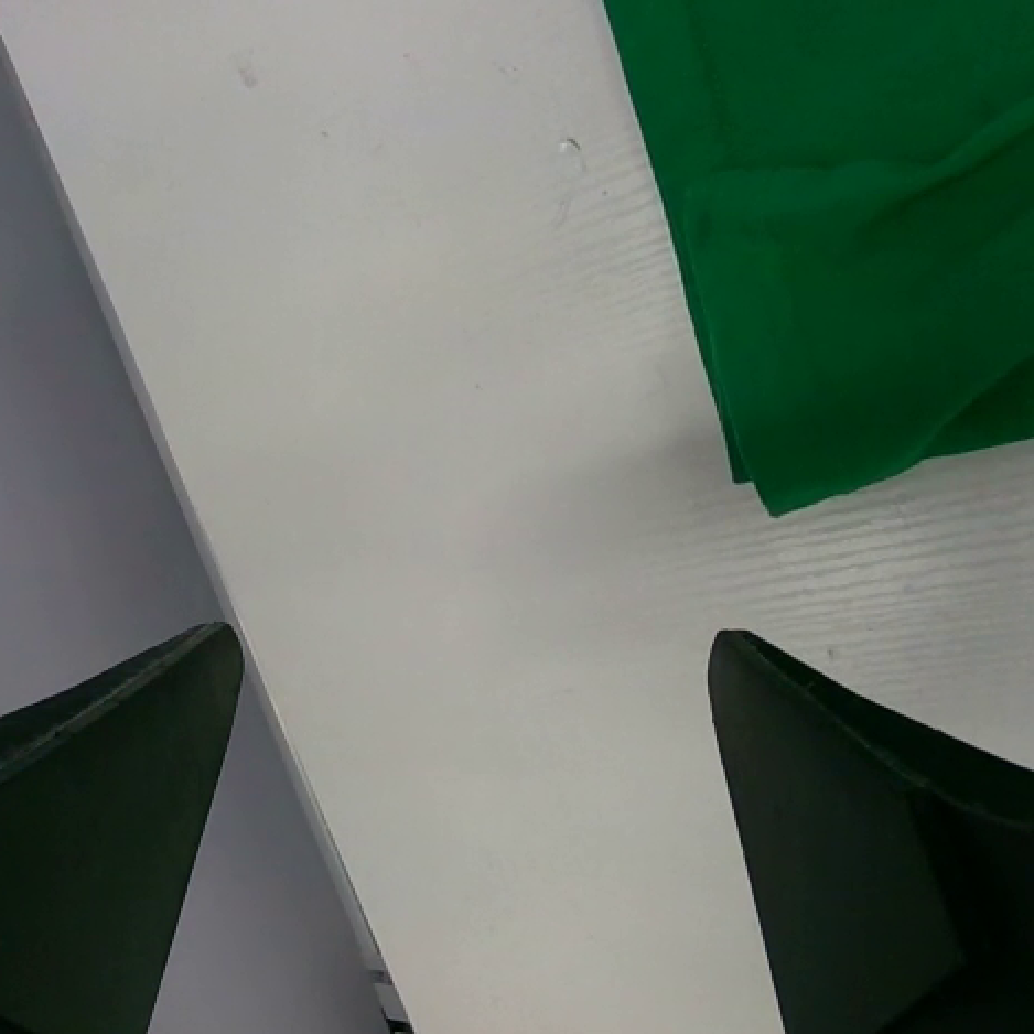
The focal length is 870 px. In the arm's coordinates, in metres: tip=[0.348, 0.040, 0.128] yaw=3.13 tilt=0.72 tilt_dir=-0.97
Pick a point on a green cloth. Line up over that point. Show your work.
Green cloth: pixel (942, 208)
Going straight down, the gripper lands at: (664, 493)
Gap right in the picture ≈ 0.062 m
Gap up in the picture ≈ 0.075 m
Picture right, in the arm's axes = (cos(yaw), sin(yaw)) = (cos(3.13), sin(3.13)) = (-1.000, 0.012)
Picture up, in the arm's axes = (-sin(yaw), cos(yaw)) = (-0.012, -1.000)
Move = gap right × picture right + gap up × picture up = 0.062 × (-1.000, 0.012) + 0.075 × (-0.012, -1.000) = (-0.063, -0.074) m
New position = tip + move = (0.348, 0.040) + (-0.063, -0.074) = (0.285, -0.034) m
Distance to move = √((-0.063)² + (-0.074)²) = 0.097 m
Lined up before moving (within 0.02 m)? 0.097 ≥ 0.02, so no
